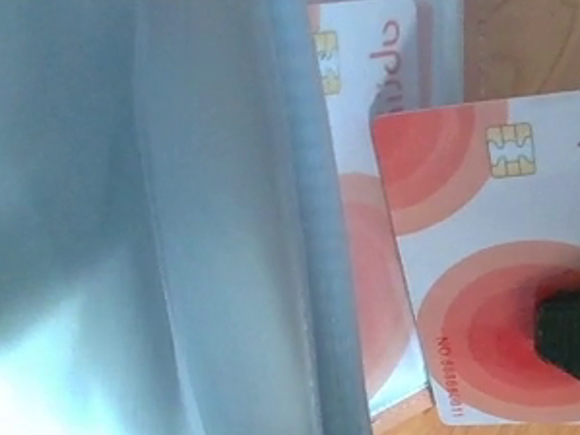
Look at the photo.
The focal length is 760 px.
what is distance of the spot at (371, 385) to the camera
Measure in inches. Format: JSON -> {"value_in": 6.7}
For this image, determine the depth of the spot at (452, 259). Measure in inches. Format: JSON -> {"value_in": 6.3}
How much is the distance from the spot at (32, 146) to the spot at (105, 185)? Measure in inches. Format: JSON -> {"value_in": 0.5}
